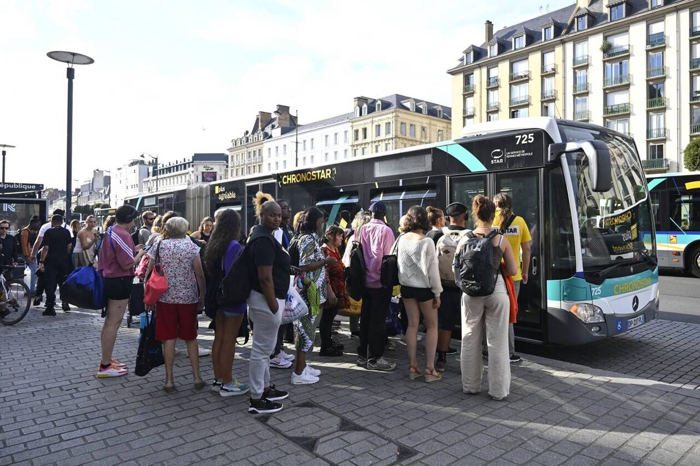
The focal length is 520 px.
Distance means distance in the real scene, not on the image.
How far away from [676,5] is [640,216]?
49405 mm

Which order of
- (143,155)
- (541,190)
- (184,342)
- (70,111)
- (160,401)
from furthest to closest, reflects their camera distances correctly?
(143,155), (70,111), (184,342), (541,190), (160,401)

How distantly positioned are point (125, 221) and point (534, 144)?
4.86 m

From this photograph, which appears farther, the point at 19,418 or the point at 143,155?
the point at 143,155

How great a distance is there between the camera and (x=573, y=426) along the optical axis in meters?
4.20

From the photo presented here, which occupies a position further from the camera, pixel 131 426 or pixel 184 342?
pixel 184 342

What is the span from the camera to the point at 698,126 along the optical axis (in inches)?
1721

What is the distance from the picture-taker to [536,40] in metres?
55.9

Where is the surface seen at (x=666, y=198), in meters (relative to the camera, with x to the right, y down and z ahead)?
(9.83, -1.09, 15.97)

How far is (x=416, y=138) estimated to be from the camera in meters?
77.3

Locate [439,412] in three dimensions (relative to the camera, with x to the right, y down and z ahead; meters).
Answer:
(0.79, 1.58, 4.52)

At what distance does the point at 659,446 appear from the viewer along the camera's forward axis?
12.5 feet

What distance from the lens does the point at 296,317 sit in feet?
16.3

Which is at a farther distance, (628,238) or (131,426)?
(628,238)

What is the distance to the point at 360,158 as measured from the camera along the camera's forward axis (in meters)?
8.88

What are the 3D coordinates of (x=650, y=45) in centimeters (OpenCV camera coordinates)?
(2731, -1703, 4684)

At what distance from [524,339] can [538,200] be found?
5.52 feet

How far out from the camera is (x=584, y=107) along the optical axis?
51.3m

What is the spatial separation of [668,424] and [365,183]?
223 inches

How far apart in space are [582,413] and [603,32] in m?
54.7

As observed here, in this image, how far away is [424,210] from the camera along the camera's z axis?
5.52m

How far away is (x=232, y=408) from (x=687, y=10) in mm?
53835

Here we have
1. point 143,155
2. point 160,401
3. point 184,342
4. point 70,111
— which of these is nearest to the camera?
point 160,401
